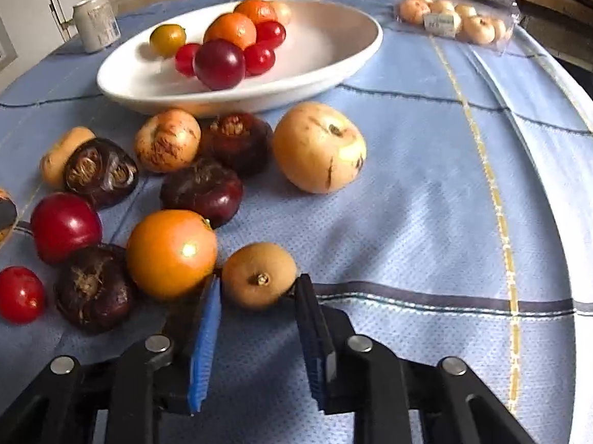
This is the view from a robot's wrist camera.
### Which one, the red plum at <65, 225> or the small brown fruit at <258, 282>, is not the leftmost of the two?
the small brown fruit

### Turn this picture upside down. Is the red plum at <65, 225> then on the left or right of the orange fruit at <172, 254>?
right

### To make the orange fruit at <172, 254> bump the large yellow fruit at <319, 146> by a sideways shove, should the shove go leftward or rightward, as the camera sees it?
rightward

